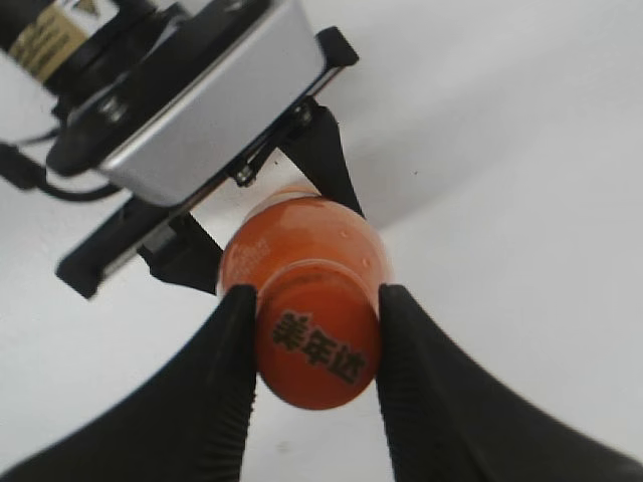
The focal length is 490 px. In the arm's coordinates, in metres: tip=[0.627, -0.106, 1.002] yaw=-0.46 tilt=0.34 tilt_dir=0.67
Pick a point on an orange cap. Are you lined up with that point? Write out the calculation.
Orange cap: at (316, 347)
Going straight down, the gripper lands at: (319, 326)
Error right in the picture ≈ -0.003 m
Error up in the picture ≈ 0.000 m
Picture right, in the arm's axes = (cos(yaw), sin(yaw)) = (cos(-0.46), sin(-0.46)) = (0.896, -0.444)
Picture up, in the arm's axes = (-sin(yaw), cos(yaw)) = (0.444, 0.896)
Move = error right × picture right + error up × picture up = -0.003 × (0.896, -0.444) + 0.000 × (0.444, 0.896) = (-0.003, 0.001) m
New position = tip + move = (0.627, -0.106) + (-0.003, 0.001) = (0.624, -0.105) m
Distance to move = √((-0.003)² + 0.001²) = 0.003 m
Lined up (within 0.02 m)? 0.003 < 0.02, so yes
